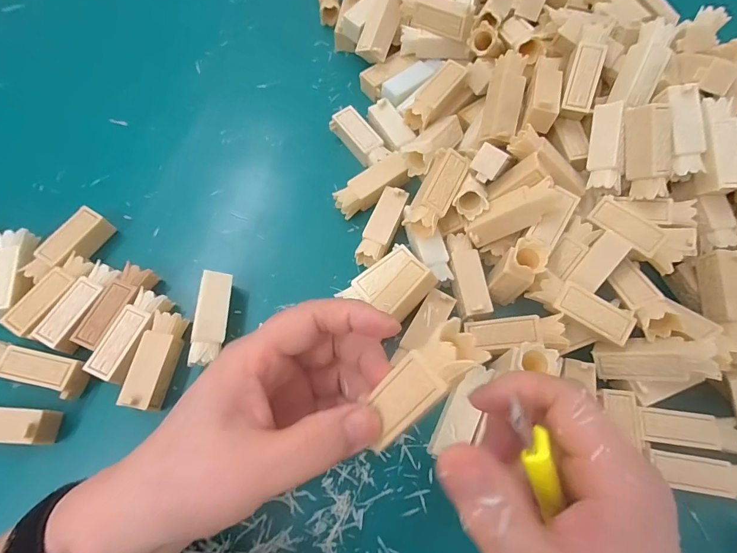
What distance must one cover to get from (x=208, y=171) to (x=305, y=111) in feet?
0.330

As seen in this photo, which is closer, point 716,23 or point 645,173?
point 645,173

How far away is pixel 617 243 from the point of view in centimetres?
25.7

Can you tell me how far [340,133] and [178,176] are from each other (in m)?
0.140

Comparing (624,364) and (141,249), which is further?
(141,249)

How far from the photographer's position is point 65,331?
259 millimetres

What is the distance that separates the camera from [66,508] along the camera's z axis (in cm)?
16.7

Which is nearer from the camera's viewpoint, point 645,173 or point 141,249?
point 645,173

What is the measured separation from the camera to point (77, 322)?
0.261 m

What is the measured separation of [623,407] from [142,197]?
376mm

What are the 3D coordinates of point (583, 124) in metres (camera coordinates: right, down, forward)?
(0.162, -0.115, 0.295)

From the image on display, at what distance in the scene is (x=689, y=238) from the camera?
25.8 cm

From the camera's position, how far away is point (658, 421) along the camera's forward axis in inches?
9.38

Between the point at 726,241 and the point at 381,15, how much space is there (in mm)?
308

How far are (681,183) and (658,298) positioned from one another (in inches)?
3.96

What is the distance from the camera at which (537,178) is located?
261 mm

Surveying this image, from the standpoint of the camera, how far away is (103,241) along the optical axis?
11.76 inches

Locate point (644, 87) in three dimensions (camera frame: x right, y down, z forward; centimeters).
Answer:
(19.5, -13.3, 27.5)

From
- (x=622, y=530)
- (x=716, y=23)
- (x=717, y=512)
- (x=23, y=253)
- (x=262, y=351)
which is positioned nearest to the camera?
(x=622, y=530)

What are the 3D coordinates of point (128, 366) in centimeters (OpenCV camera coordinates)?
(-15.1, 5.7, 25.2)

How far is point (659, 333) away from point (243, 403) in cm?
24.6

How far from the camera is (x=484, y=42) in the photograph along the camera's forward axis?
1.048 feet

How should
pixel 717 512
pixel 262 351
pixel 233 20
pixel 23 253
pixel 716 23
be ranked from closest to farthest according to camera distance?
pixel 262 351 < pixel 717 512 < pixel 23 253 < pixel 716 23 < pixel 233 20
